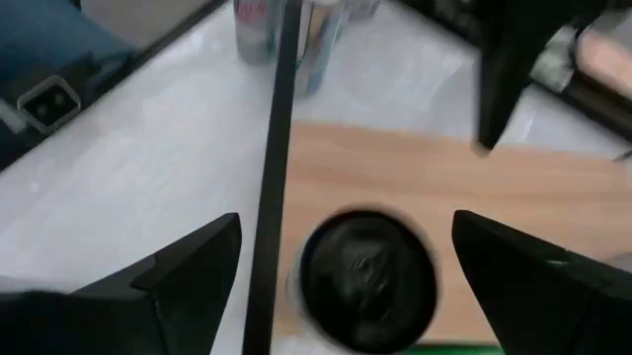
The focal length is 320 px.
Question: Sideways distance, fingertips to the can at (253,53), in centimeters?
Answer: 8.6 cm left

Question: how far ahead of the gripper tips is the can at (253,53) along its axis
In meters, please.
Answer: 0.317 m

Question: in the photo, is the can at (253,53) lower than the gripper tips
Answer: no

